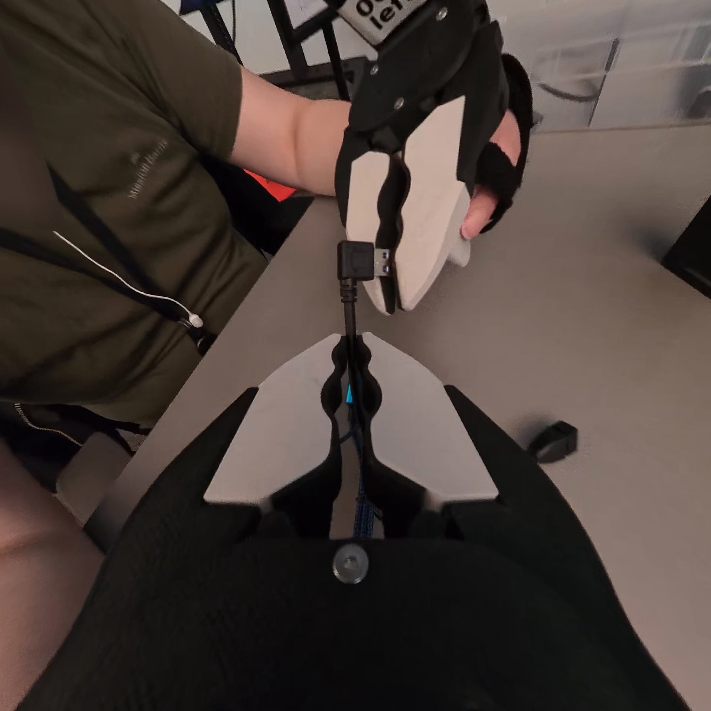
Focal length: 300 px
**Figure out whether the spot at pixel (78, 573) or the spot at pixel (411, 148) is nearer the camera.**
the spot at pixel (411, 148)

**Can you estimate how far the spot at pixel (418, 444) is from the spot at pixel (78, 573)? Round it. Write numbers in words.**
twenty-nine centimetres

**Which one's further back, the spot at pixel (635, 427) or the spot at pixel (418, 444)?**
the spot at pixel (635, 427)

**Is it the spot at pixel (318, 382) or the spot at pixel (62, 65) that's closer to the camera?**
the spot at pixel (318, 382)

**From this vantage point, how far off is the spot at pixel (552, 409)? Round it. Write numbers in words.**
twenty centimetres

